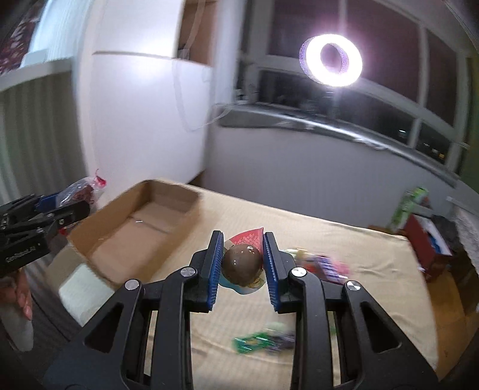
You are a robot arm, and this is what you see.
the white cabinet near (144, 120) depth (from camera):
44.0 centimeters
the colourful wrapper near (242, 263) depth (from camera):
10.0 centimeters
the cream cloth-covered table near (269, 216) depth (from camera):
43.2 centimeters
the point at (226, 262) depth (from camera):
10.2 centimeters
